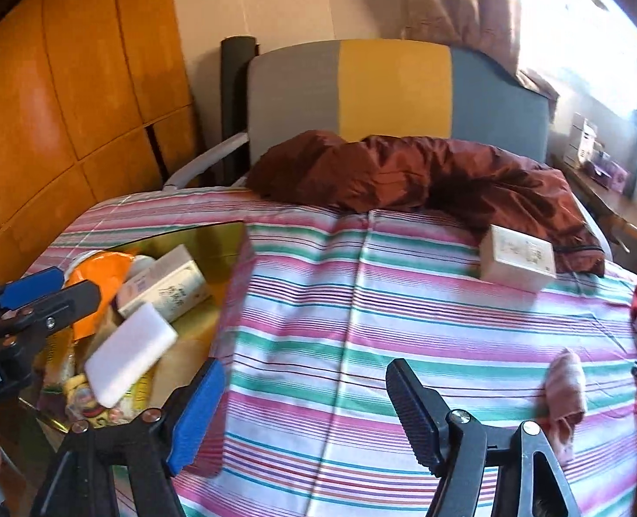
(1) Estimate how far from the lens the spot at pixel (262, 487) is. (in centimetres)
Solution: 13.8 centimetres from the camera.
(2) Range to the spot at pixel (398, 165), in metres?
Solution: It's roughly 0.348 metres from the lens.
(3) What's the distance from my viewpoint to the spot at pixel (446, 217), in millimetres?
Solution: The camera is 389 millimetres from the spot at pixel (446, 217).
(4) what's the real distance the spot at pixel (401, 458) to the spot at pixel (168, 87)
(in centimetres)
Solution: That's roughly 157.6 centimetres.
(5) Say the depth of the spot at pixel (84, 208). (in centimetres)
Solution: 74.7 centimetres from the camera.
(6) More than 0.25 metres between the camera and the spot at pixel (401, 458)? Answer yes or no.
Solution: no
